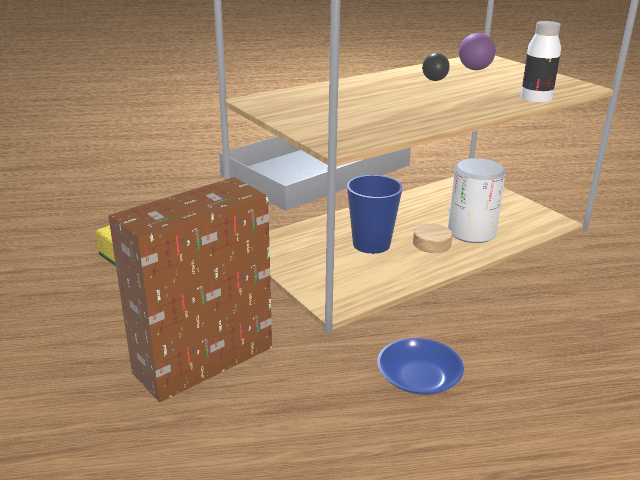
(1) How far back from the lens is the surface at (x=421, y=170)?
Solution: approximately 130.8 cm
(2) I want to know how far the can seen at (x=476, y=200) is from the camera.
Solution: approximately 100.9 cm
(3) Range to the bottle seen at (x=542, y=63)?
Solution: approximately 91.9 cm
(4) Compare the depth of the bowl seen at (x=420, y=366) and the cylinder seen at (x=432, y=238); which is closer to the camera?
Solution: the bowl
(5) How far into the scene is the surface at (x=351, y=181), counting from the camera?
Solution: approximately 100.9 cm
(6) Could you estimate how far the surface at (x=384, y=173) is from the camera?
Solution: approximately 128.8 cm
